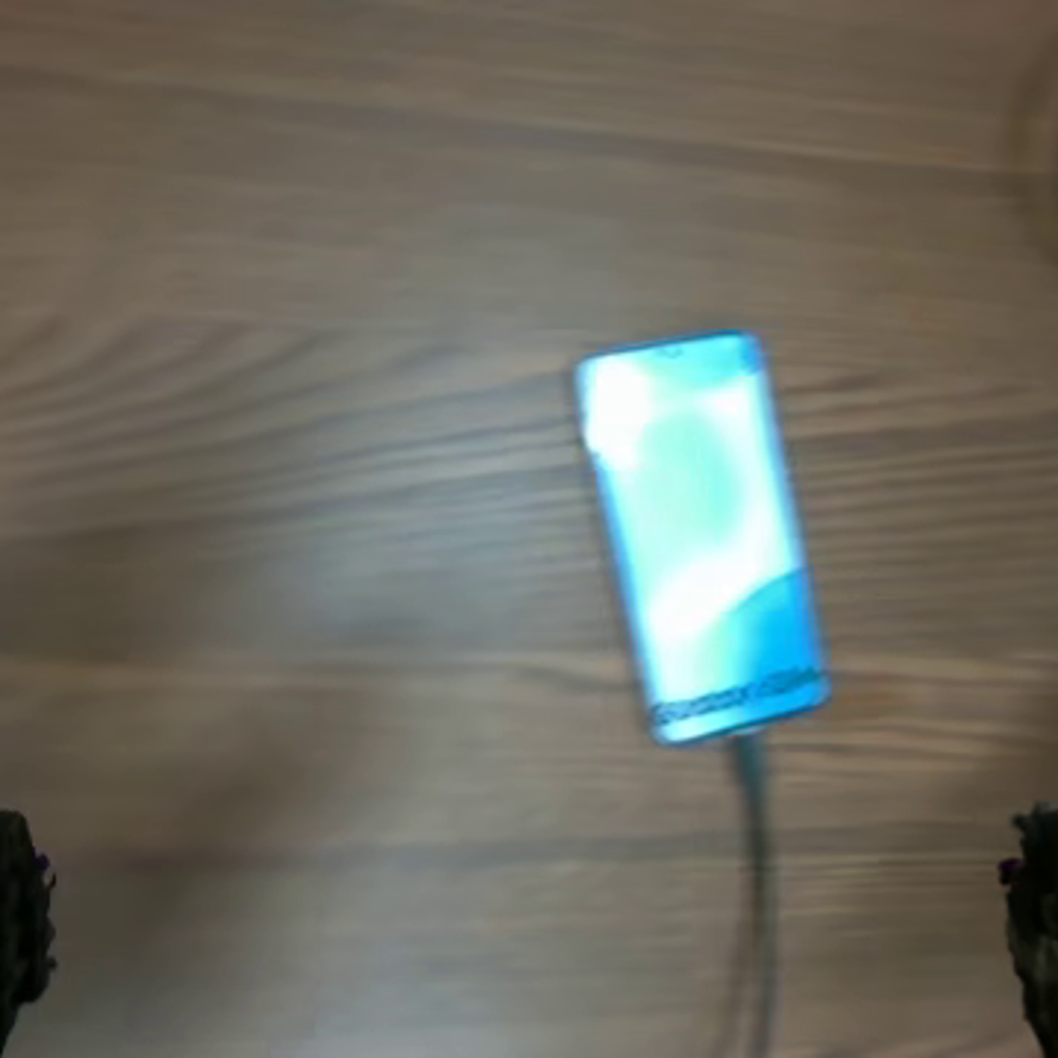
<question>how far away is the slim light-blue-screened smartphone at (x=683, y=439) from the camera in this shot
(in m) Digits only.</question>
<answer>0.380</answer>
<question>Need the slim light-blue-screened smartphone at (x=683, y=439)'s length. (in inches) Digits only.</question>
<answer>6.2</answer>
